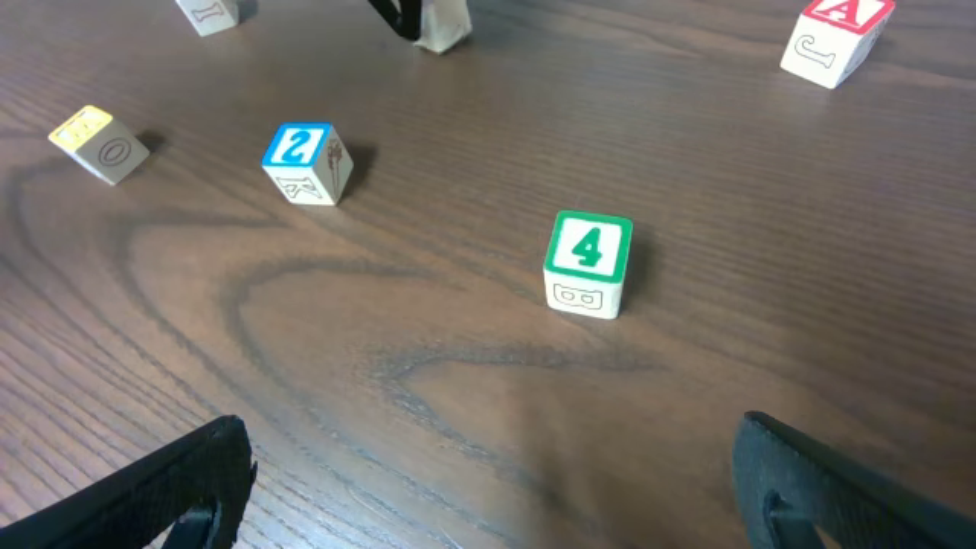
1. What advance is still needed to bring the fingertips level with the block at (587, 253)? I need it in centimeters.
about 10.1 centimeters
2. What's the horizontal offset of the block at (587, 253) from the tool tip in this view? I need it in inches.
right 1.5 inches
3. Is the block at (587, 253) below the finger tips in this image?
no
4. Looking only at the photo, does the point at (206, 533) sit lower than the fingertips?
yes
